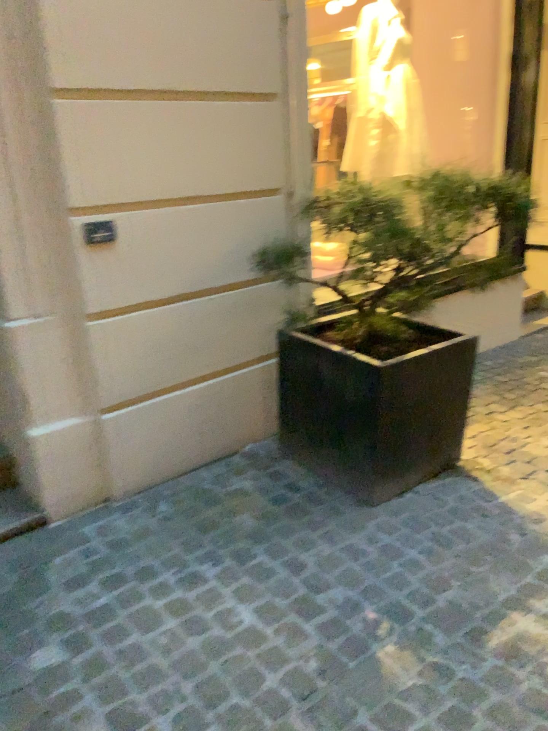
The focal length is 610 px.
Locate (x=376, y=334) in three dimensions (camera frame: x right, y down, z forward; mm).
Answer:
(413, -93, 2418)

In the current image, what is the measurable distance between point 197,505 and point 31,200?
1290 mm

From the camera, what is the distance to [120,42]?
2.08 meters

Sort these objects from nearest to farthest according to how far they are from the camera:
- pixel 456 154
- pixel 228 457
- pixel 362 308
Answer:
pixel 362 308 < pixel 228 457 < pixel 456 154

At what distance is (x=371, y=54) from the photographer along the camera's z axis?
3676 mm

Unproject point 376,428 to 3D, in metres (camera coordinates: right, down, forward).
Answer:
(0.39, 0.27, 2.31)

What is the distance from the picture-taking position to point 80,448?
7.70ft

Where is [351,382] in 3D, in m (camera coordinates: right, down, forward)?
(0.30, 0.10, 2.33)

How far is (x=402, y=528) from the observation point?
2273 millimetres

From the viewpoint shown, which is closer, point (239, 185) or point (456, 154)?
point (239, 185)

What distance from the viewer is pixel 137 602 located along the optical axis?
74.5 inches

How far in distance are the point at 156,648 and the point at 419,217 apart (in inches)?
72.1

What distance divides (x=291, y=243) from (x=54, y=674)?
1.94 metres

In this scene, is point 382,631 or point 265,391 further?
point 265,391

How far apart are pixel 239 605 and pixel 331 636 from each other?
300 mm

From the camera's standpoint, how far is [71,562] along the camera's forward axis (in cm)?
209

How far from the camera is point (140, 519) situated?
7.66 feet

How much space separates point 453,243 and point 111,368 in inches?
53.8

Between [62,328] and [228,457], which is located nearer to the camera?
[62,328]

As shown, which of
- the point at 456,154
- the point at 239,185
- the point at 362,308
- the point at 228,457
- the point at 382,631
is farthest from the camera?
the point at 456,154

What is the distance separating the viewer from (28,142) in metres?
2.01

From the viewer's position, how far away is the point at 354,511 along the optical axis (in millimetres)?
2375

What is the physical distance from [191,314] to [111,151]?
709 millimetres
